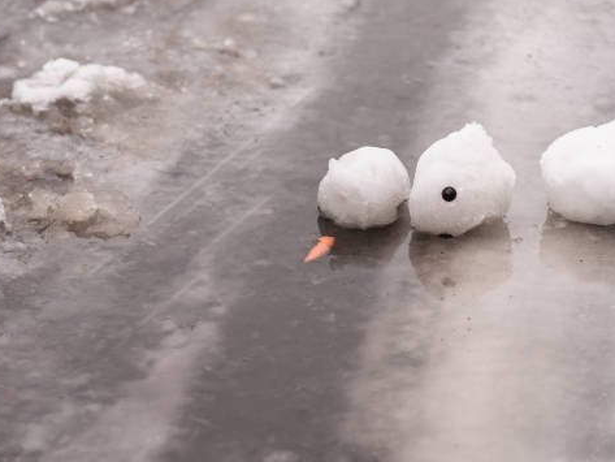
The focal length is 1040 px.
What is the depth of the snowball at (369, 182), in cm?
377.1
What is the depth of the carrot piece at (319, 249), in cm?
370.9
